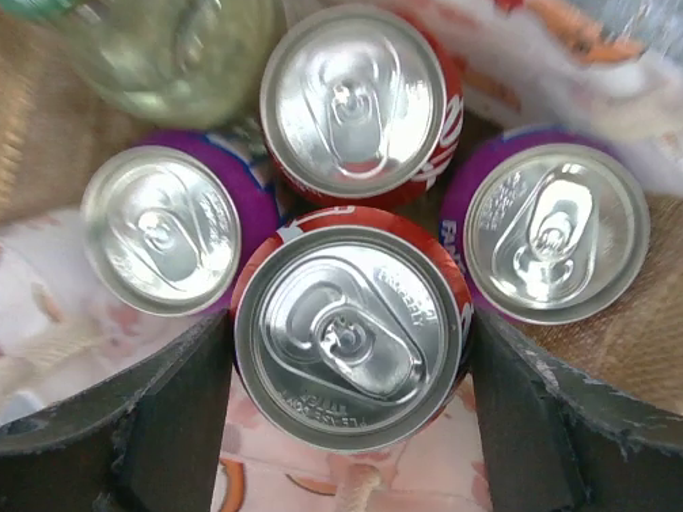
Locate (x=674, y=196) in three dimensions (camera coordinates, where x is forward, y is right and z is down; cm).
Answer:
(14.6, 9.5, -1.7)

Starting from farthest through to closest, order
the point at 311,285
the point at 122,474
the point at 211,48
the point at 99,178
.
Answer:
the point at 99,178 > the point at 211,48 > the point at 311,285 > the point at 122,474

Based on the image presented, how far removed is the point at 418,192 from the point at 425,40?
4.4 cm

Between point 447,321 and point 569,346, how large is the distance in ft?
0.242

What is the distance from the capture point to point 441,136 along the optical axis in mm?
154

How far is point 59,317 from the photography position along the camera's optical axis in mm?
165

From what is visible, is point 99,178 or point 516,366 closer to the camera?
point 516,366

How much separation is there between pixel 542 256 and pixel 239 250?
0.092 meters

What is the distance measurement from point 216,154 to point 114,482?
112 millimetres

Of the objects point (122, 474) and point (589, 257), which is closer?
point (122, 474)

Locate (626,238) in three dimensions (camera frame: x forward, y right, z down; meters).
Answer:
(0.152, 0.084, -0.005)

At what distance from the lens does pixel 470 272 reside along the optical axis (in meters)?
0.158

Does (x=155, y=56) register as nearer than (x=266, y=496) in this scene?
Yes

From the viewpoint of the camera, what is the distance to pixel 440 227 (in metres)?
0.171

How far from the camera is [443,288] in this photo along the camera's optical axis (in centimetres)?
12.5

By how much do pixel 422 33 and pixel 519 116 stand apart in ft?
0.232

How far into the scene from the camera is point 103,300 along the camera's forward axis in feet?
0.611

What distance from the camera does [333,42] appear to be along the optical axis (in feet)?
0.502

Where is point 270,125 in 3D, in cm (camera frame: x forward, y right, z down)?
(15.9, -2.1, -3.9)

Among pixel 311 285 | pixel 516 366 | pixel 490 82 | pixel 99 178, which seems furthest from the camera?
pixel 490 82

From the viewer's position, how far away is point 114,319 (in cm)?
18.7

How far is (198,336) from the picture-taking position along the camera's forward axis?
0.119m

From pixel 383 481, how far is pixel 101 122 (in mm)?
165
